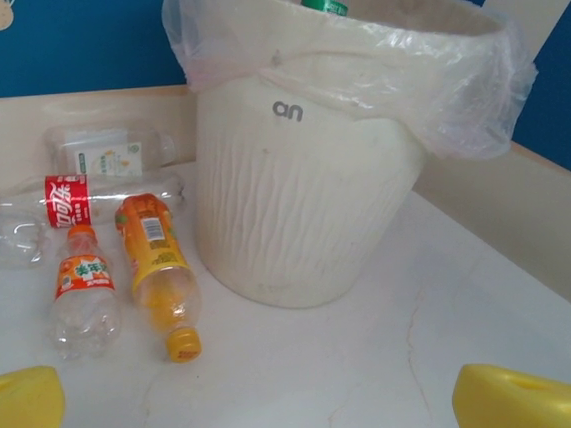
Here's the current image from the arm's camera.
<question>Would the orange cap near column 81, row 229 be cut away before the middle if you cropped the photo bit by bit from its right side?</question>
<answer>No</answer>
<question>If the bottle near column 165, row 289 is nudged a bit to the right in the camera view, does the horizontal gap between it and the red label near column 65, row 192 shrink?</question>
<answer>No</answer>
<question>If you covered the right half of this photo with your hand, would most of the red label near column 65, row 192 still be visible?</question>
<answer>Yes</answer>
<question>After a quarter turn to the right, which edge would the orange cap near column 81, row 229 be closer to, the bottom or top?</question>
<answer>Top</answer>
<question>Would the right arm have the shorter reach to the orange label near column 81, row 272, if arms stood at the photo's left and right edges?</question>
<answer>No</answer>
